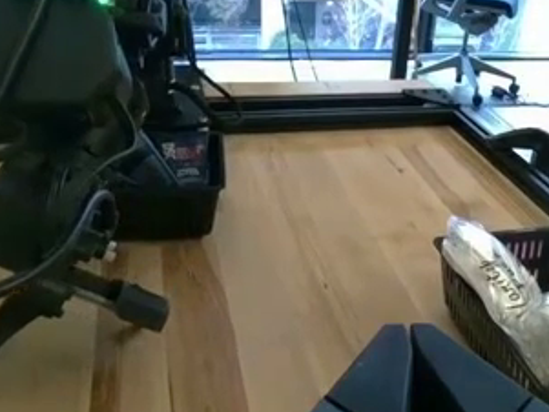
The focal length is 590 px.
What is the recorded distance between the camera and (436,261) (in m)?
0.477

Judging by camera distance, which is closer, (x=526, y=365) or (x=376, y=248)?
(x=526, y=365)

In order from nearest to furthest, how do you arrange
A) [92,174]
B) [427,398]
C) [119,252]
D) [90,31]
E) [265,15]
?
1. [427,398]
2. [90,31]
3. [92,174]
4. [119,252]
5. [265,15]

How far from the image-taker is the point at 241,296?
437mm

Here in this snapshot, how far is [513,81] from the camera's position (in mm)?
3347

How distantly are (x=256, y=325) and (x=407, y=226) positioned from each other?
18.6cm

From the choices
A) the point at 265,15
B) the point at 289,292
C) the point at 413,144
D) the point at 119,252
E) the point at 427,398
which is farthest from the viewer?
the point at 265,15

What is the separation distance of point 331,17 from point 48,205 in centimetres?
343.4

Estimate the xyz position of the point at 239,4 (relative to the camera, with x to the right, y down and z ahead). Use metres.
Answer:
(-0.178, -1.127, 3.454)

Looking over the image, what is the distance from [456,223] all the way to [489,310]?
6.7cm

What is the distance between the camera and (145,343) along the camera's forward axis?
15.47 inches

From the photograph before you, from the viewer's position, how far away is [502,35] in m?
3.547

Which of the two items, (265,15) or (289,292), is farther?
(265,15)

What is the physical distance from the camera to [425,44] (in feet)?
11.622

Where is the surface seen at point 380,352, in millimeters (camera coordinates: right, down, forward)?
(16, 22, 88)

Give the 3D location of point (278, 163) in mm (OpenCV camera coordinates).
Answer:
(6, -44, 633)

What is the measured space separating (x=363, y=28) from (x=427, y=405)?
3669mm

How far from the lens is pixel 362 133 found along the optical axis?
70.2 cm

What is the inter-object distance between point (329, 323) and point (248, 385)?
0.258 feet

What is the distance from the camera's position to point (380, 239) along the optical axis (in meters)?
0.504

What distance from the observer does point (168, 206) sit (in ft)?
1.581

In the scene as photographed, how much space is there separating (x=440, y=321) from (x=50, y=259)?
256 millimetres

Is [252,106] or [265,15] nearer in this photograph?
[252,106]
